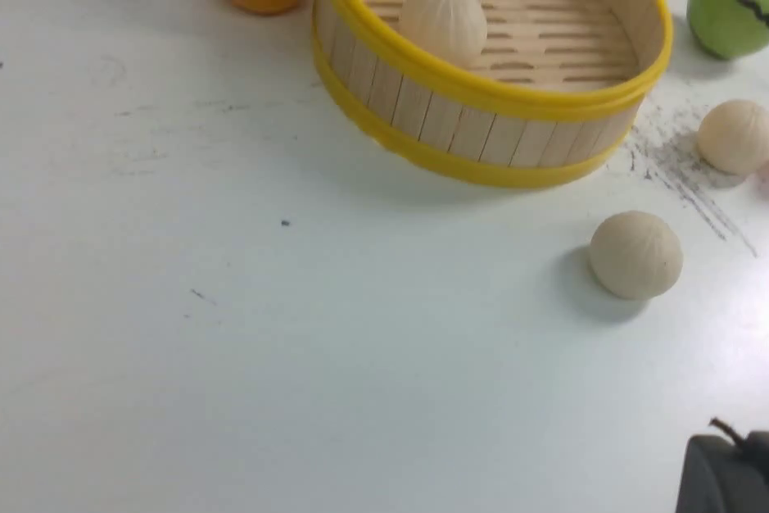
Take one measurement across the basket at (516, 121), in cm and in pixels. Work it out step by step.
Real size ~ 18.8 cm
Edge pixels: (331, 93), (646, 93)
Size in the image = 646 - 331 = 315 px
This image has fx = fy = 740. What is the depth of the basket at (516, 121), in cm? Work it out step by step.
Distance from the camera = focal length * real size / size in the image = 740 * 18.8 / 315 = 44.2 cm
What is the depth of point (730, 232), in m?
0.481
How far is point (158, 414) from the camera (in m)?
0.320
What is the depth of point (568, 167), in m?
0.455
